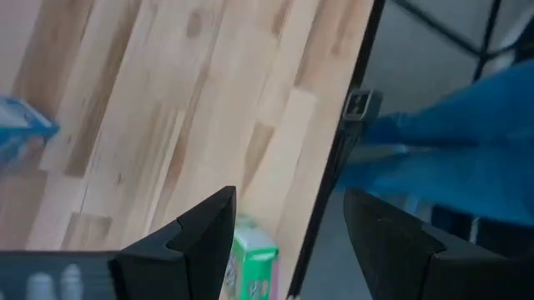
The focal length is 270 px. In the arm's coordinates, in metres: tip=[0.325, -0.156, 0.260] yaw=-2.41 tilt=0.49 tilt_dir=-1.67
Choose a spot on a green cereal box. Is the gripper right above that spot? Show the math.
Green cereal box: pixel (254, 249)
Going straight down, the gripper lands at: (202, 161)
Offset right in the image: about 0.036 m
Offset up in the image: about -0.084 m
Image right, in the arm's axes = (cos(yaw), sin(yaw)) = (cos(-2.41), sin(-2.41)) = (-0.744, -0.668)
Image up, in the arm's axes = (-sin(yaw), cos(yaw)) = (0.668, -0.744)
Move = offset right * image right + offset up * image up = 0.036 * (-0.744, -0.668) + (-0.084) * (0.668, -0.744) = (-0.083, 0.038) m
Goal = tip + move = (0.325, -0.156) + (-0.083, 0.038) = (0.242, -0.118) m
Length of the move = sqrt((-0.083)^2 + 0.038^2) = 0.091 m
Lined up (within 0.02 m)? 0.091 >= 0.02, so no
